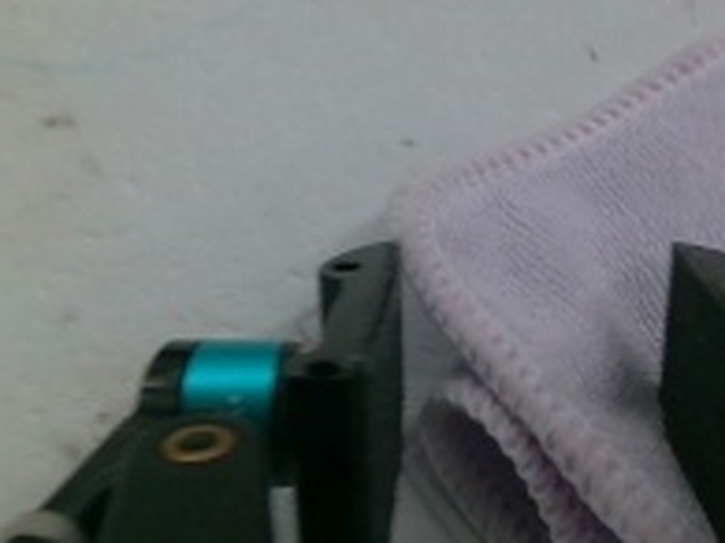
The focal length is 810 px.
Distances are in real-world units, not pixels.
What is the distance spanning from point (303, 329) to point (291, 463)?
3.9cm

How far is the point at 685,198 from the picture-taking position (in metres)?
0.113

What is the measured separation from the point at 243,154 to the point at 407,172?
27 millimetres

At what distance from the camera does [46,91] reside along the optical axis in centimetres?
14.1

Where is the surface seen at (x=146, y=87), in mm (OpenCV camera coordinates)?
(-36, -31, 140)

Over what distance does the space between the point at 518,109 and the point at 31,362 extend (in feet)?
0.278

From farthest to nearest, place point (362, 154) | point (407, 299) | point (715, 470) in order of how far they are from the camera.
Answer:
1. point (362, 154)
2. point (407, 299)
3. point (715, 470)

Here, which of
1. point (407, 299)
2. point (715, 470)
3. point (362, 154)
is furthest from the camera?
point (362, 154)

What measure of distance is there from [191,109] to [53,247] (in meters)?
0.031

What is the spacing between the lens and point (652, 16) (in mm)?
146

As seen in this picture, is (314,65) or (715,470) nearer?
(715,470)

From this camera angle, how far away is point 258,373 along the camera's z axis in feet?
0.263

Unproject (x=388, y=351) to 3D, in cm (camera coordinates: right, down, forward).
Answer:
(0.3, 0.8, 8.3)

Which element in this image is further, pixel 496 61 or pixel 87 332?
pixel 496 61

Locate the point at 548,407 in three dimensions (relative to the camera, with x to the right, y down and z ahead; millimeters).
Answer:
(20, 15, 86)

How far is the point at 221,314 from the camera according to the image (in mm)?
120

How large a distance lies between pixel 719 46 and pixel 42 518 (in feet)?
0.430

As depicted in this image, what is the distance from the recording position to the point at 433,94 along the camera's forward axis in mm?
138

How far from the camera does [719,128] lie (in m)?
0.121

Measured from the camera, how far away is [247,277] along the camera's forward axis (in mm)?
123

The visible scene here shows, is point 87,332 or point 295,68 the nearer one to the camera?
point 87,332

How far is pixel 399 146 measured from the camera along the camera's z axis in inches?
5.25

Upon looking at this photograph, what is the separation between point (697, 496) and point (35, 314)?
92 millimetres
